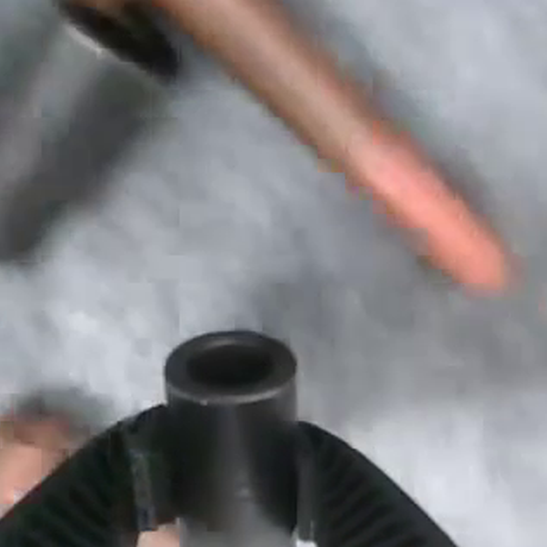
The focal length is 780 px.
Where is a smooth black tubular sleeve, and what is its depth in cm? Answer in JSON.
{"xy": [240, 439], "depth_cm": 10.8}
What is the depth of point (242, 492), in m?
0.11
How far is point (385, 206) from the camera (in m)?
0.10
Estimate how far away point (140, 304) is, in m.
0.12
